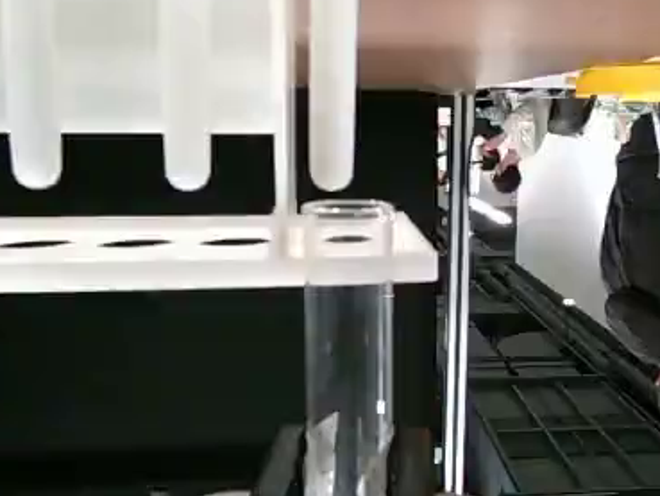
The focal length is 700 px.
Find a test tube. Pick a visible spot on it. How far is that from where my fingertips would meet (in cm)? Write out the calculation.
Where the fingertips would meet: pixel (356, 462), depth ≈ 15.6 cm
Test tube: pixel (347, 240), depth ≈ 14.5 cm
Ahead = object depth − fingertip depth = 14.5 − 15.6 = -1.1 cm
Right of the fingertips ≈ -0.1 cm
Down from the fingertips ≈ -5.0 cm
Total distance = √(ahead² + right² + down²) = √((-1.1)² + (-0.1)² + (-5.0)²) = 5.1 cm
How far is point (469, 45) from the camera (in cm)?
54.8
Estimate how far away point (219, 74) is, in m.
0.17
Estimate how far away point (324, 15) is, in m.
0.13
